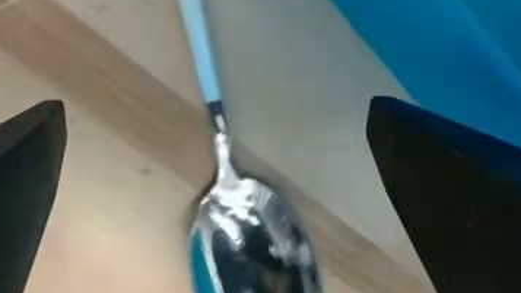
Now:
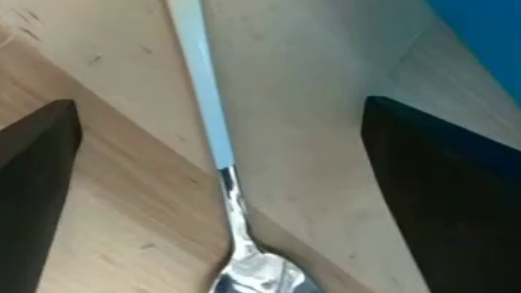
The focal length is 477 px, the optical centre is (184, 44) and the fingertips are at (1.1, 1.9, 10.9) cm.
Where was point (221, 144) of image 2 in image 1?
[210, 83]
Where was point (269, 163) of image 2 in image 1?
[249, 103]
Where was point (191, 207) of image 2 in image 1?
[183, 137]
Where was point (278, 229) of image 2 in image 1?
[255, 158]
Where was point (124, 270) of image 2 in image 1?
[124, 192]
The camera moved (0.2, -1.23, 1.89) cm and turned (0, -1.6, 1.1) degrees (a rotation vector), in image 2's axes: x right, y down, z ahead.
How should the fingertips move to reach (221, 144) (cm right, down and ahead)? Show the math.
Match in image 1: (210, 83)
Lens distortion: small
With the camera's turn undone = (210, 83) rotated by (0, 1.6, -1.1) degrees = (224, 82)
Disparity in y = 82 − 144 = -62 px
Pixels from centre = 82 − 44 = 38 px
Depth = (focal length × move down − pixels from centre × move ahead) / disparity = (477 × (-1.23) − 38 × 1.89) / (-62) = (-586.71 − 71.82) / (-62) = -658.53 / (-62) = 10.6 cm
Right of the camera = (x − centre x) × depth / focal length = (221 − 184) × 10.6 / 477 = 0.8 cm
Down from the camera = (y − centre y) × depth / focal length = (144 − 44) × 10.6 / 477 = 2.2 cm
Offset = (right, down, depth) − fingertips = (0.8, 2.2, 10.6) − (1.1, 1.9, 10.9) = (-0.3, 0.3, -0.3) cm
Between the fingers? yes
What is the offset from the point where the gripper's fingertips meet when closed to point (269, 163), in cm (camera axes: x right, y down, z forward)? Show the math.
Match in image 1: (249, 103)
Lens distortion: small
With the camera's turn undone = (249, 103) rotated by (0, 1.6, -1.1) degrees = (264, 102)
Disparity in y = 102 − 163 = -61 px
Pixels from centre = 102 − 44 = 58 px
Depth = (focal length × move down − pixels from centre × move ahead) / disparity = (477 × (-1.23) − 58 × 1.89) / (-61) = (-586.71 − 109.62) / (-61) = -696.33 / (-61) = 11.4 cm
Right of the camera = (x − centre x) × depth / focal length = (269 − 184) × 11.4 / 477 = 2.0 cm
Down from the camera = (y − centre y) × depth / focal length = (163 − 44) × 11.4 / 477 = 2.8 cm
Offset = (right, down, depth) − fingertips = (2.0, 2.8, 11.4) − (1.1, 1.9, 10.9) = (0.9, 0.9, 0.5) cm
Between the fingers? maybe
